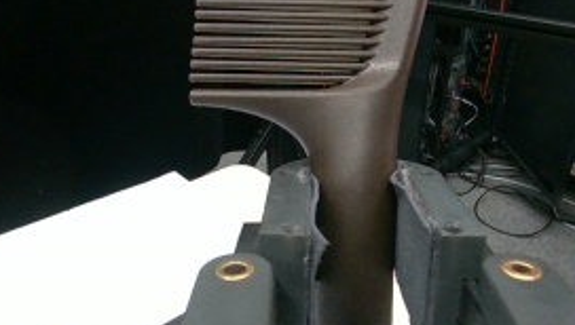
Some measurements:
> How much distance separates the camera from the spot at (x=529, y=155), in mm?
1573 millimetres.
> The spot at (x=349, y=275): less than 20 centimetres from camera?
Yes.
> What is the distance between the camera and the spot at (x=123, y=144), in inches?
28 inches.
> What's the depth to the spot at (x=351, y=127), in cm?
8 centimetres.
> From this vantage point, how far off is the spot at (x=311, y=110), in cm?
8 centimetres.
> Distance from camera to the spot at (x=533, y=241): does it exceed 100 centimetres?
Yes.
